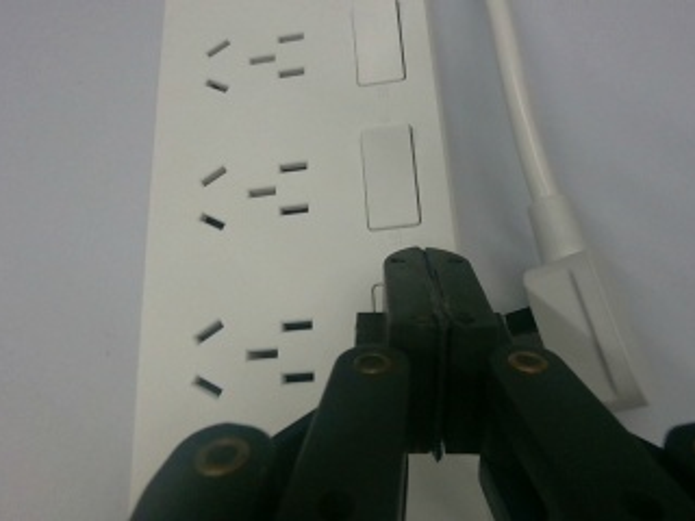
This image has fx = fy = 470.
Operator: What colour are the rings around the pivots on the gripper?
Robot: Brass or gold
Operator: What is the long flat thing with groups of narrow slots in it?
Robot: A power strip
Operator: What is the distance between the camera and the strip at (248,196)? (in centimetres) Round it.
Robot: approximately 13 centimetres
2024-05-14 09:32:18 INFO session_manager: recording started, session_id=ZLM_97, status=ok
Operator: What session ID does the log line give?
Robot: The session ID is ZLM_97.
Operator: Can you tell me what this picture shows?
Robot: A dark two-fingered gripper is over a white power strip with sockets and switches, with a white plug and cord lying beside it on a pale surface.
